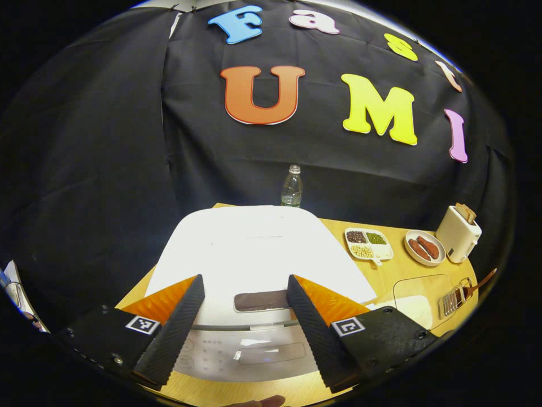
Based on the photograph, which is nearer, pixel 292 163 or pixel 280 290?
pixel 280 290

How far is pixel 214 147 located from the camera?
2.195 feet

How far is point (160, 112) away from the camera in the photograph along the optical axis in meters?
0.551

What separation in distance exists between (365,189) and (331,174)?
0.164 m

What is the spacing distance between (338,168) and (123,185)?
2.715 ft

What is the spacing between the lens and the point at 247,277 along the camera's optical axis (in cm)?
17.3

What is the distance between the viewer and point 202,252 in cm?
20.5

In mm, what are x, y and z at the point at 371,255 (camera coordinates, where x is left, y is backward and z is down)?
(-291, -437, 166)

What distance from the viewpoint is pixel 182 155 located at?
0.693m

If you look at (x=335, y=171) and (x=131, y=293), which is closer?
(x=131, y=293)

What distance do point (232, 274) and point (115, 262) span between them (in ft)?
2.326

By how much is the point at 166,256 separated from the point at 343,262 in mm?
213

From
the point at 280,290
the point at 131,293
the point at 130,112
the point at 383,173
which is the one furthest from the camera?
the point at 383,173

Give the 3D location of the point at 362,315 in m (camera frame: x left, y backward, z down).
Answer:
(-0.053, -0.072, 0.070)

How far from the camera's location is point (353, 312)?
0.082 m

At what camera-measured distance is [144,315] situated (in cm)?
6.5

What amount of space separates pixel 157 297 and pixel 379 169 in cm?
77.8

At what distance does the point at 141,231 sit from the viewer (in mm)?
615

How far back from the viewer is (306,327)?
0.091m

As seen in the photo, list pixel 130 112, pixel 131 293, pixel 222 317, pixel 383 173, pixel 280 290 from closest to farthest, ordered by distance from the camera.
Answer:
1. pixel 222 317
2. pixel 280 290
3. pixel 131 293
4. pixel 130 112
5. pixel 383 173

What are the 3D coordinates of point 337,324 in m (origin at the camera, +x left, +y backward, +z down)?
(-0.037, -0.069, 0.070)

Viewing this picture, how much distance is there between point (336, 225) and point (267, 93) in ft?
1.988

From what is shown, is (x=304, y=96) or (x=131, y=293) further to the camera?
(x=304, y=96)
